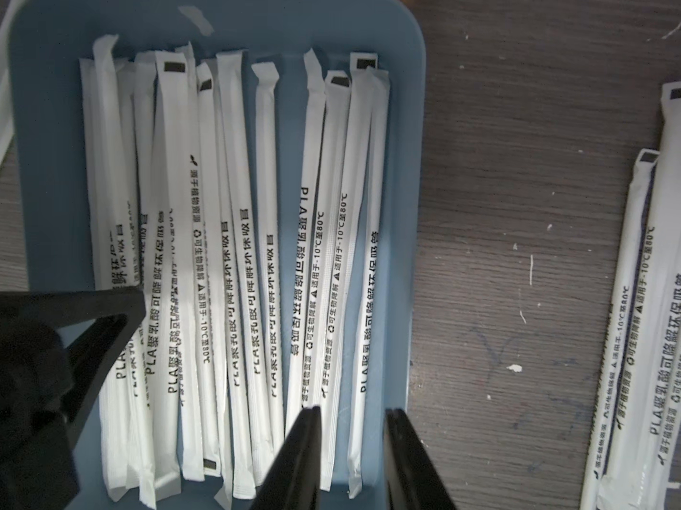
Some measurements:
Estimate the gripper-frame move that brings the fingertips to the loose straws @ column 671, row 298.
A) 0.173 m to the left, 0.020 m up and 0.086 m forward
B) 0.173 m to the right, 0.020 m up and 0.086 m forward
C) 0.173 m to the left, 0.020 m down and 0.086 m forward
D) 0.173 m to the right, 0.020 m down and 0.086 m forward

D) 0.173 m to the right, 0.020 m down and 0.086 m forward

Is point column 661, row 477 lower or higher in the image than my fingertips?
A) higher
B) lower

B) lower

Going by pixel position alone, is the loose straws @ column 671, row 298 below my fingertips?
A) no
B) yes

A) no

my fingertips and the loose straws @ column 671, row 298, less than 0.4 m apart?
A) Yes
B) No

A) Yes

